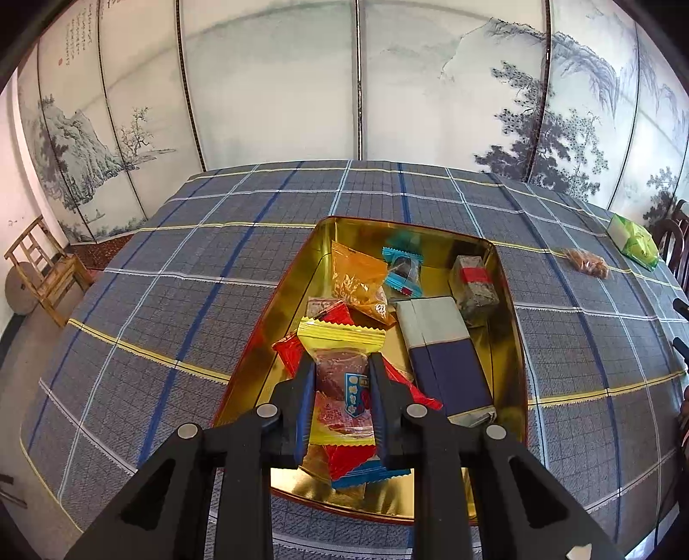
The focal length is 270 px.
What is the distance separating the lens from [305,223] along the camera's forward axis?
0.345 m

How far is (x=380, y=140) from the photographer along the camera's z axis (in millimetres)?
615

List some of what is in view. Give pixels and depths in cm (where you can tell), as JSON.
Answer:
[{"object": "blue-wrapped sweet", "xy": [405, 269], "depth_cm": 23.8}, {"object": "navy-and-grey box", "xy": [443, 344], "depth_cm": 19.1}, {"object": "orange packet", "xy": [359, 275], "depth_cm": 21.4}, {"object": "plaid-covered worktop", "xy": [172, 301], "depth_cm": 25.3}, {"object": "gold tin", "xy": [503, 301], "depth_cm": 18.9}, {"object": "red band", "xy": [474, 275]}]

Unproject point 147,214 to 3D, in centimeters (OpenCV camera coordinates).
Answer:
(-88.9, -35.5, 93.1)

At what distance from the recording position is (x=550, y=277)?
264 mm

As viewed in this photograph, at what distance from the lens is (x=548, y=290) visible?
24.9 centimetres

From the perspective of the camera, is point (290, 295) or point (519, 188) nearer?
point (290, 295)

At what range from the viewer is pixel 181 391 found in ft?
0.598

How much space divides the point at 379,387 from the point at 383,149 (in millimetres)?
691

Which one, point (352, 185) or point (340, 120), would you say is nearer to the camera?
point (352, 185)

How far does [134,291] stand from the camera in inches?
10.55

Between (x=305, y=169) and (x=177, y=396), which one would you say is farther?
(x=305, y=169)

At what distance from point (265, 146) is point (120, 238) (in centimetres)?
103.6

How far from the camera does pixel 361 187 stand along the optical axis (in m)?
0.422

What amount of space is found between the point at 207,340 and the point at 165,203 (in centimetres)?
41.6

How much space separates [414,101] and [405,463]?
71.4 cm

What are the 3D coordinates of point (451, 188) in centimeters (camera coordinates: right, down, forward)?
(19.9, -19.1, 42.9)

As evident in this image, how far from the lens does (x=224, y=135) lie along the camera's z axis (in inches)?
24.61
